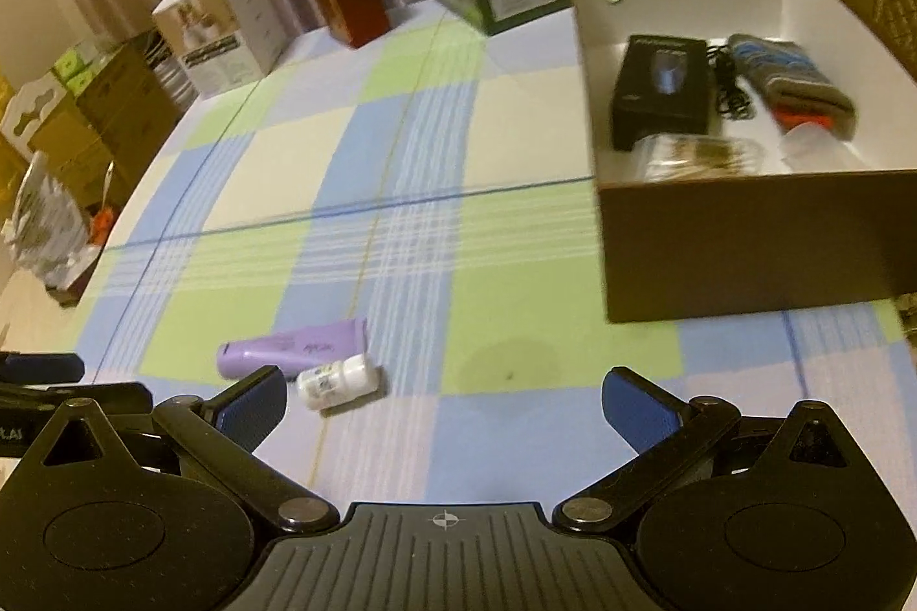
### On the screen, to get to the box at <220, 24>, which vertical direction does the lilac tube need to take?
up

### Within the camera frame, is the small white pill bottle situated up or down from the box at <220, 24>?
down

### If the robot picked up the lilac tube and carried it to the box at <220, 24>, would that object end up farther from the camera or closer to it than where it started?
farther

